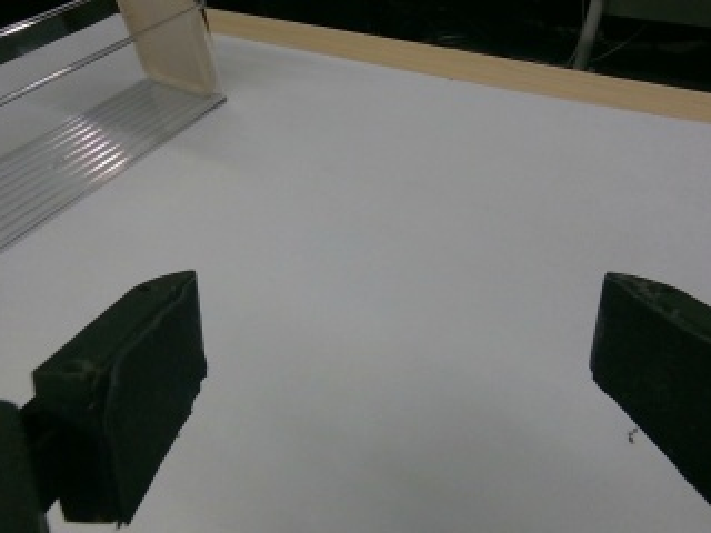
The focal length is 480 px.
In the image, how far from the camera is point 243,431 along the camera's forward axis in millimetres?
193

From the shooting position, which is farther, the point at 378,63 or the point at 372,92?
the point at 378,63

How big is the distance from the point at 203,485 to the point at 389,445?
7.2 centimetres

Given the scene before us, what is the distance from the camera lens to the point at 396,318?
22.6 cm

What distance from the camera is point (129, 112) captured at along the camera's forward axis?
38.0 cm

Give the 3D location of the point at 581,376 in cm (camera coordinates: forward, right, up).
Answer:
(20.0, 9.4, -4.6)

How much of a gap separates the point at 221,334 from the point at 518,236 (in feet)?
0.53

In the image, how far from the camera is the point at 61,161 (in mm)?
338

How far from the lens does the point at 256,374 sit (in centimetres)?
21.1

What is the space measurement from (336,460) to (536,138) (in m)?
0.24

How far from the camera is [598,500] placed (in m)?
0.17

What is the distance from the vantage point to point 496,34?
169.2 centimetres

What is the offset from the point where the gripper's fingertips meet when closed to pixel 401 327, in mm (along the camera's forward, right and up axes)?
(110, 12, -22)

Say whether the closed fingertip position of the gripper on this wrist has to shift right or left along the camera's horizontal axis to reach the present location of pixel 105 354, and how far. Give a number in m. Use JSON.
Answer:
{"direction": "left", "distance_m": 0.042}

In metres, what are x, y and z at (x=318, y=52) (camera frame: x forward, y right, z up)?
(0.478, -0.036, 0.213)

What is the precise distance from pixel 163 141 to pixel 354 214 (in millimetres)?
166

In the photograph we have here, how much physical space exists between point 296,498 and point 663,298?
5.57 inches

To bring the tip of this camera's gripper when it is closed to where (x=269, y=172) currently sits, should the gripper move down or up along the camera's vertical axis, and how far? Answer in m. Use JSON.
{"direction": "up", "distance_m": 0.068}

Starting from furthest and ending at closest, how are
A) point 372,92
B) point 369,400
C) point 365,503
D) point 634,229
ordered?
point 372,92, point 634,229, point 369,400, point 365,503

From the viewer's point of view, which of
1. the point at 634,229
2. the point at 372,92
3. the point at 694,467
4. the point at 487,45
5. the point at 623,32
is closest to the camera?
the point at 694,467

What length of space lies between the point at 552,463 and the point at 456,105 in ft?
0.86

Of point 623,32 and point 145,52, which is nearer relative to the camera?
point 145,52

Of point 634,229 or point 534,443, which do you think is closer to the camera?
point 534,443

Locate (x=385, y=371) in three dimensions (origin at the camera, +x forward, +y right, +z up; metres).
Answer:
(0.208, 0.013, -0.045)

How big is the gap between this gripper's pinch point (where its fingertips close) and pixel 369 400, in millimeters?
99

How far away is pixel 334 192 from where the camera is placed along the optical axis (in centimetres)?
29.4

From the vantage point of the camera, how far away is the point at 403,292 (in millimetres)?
237
